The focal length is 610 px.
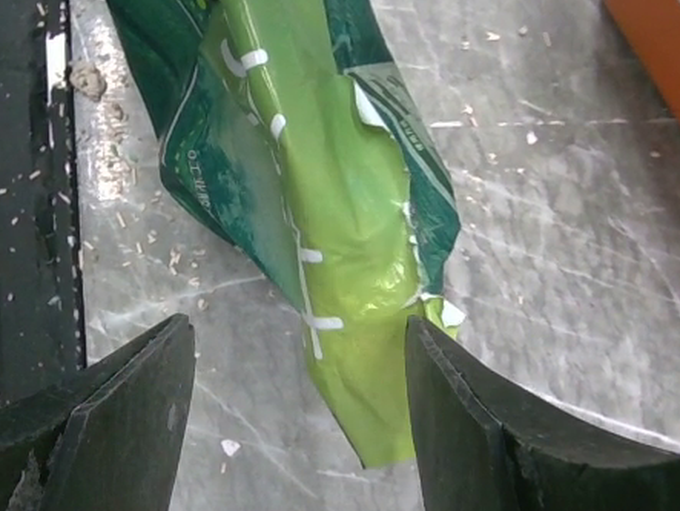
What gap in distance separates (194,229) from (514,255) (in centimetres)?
18.2

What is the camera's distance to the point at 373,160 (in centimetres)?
14.7

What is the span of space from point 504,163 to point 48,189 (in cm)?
25.1

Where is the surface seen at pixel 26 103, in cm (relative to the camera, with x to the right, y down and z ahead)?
(-16.4, -8.0, 30.8)

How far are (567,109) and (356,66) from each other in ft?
0.530

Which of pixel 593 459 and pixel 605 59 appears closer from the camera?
pixel 593 459

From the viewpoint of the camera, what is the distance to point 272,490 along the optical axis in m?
0.327

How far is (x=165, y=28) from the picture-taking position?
0.217 metres

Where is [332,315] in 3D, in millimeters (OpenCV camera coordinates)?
(-2, 15, 153)

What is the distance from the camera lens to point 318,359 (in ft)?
0.527

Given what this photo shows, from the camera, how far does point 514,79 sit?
35.3 centimetres

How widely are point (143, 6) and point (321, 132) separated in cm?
11.4

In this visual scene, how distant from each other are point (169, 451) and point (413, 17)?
29.1 centimetres

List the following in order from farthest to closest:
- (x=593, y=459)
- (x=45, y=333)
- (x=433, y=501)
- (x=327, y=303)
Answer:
1. (x=45, y=333)
2. (x=327, y=303)
3. (x=433, y=501)
4. (x=593, y=459)

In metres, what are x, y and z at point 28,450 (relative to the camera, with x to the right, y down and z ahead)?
(-0.037, 0.023, 0.070)

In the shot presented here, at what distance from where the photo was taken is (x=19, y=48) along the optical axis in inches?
12.12

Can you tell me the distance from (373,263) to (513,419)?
0.221 ft

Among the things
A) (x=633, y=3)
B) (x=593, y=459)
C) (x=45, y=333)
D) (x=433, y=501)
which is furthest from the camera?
(x=633, y=3)

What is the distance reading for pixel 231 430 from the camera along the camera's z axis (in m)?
0.324

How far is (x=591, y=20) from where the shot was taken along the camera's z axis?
361 millimetres

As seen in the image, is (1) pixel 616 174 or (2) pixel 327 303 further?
(1) pixel 616 174

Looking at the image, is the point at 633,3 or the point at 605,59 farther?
the point at 605,59

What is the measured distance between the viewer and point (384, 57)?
276 mm
